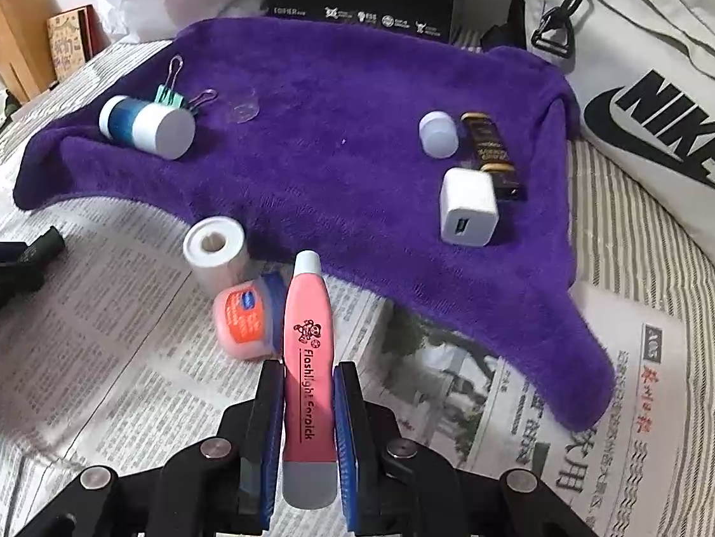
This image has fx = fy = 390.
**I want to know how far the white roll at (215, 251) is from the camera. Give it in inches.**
It's about 7.1 in away.

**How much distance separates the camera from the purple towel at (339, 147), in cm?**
Around 24.0 cm.

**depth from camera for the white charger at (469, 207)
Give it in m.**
That's 0.171 m.

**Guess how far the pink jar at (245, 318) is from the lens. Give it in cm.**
Depth: 16.1 cm.

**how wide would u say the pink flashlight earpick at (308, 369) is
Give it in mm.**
Around 14 mm across.

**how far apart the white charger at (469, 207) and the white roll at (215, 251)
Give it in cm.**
Close to 12.2 cm.

